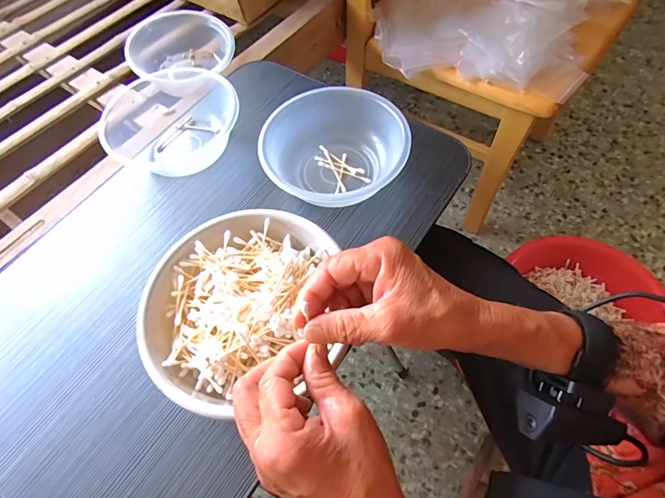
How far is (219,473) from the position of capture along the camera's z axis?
0.341 metres

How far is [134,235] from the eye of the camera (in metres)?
0.467

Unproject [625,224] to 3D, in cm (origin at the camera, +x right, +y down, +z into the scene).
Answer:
(73.2, -6.0, 97.2)

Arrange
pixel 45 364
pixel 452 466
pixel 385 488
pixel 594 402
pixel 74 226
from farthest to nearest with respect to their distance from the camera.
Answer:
pixel 452 466 > pixel 74 226 > pixel 45 364 > pixel 594 402 > pixel 385 488

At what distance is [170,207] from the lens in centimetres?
48.5

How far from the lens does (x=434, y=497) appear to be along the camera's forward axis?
2.393 feet

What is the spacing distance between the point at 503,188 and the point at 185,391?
972mm

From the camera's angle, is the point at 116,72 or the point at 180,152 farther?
the point at 116,72

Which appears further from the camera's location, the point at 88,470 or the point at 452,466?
the point at 452,466

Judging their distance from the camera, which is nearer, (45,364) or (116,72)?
(45,364)

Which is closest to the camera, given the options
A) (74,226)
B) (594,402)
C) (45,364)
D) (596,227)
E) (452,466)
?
(594,402)

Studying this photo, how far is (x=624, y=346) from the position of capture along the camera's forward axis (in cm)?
27.4

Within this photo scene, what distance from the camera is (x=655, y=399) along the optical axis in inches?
10.83

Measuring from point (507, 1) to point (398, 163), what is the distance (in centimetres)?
44.5

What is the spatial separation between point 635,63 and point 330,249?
4.577 feet

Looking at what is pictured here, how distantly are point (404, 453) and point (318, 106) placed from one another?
672 millimetres

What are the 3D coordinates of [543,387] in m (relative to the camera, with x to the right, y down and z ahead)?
(0.152, 0.100, 0.281)

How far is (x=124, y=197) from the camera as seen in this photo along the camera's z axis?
495mm

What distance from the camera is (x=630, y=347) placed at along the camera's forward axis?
0.898 feet

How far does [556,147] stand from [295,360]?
1.125m

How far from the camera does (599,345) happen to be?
10.59 inches

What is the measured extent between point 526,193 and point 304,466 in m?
1.015

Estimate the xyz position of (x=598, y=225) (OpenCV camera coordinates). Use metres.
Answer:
(0.668, -0.059, 0.978)
